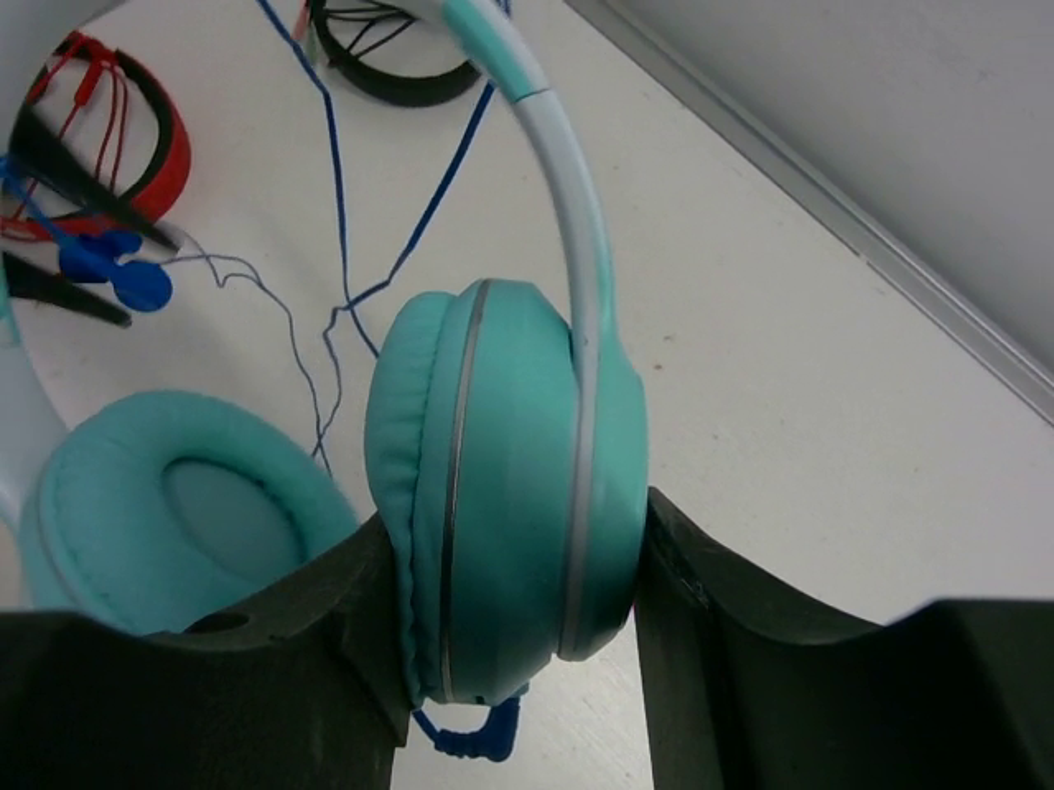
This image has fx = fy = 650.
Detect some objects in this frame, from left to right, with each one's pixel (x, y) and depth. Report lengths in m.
1. red tape roll: [167, 173]; 0.496 m
2. black tape roll: [437, 89]; 0.548 m

